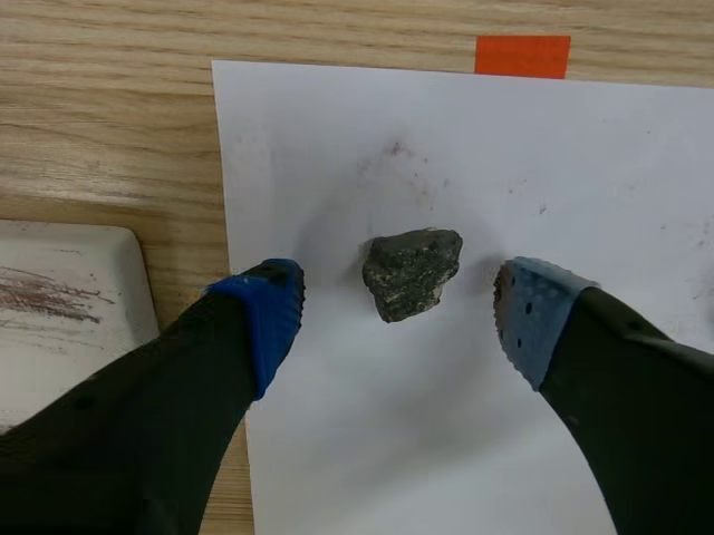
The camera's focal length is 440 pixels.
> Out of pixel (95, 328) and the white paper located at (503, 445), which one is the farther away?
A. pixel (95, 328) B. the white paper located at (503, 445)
B
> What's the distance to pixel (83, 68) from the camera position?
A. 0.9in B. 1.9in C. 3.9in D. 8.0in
C
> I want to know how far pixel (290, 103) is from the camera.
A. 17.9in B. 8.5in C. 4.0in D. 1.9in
C
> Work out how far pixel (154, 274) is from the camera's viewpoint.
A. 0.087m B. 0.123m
B
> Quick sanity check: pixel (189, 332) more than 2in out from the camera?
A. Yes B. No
A
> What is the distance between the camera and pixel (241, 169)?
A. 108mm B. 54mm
A
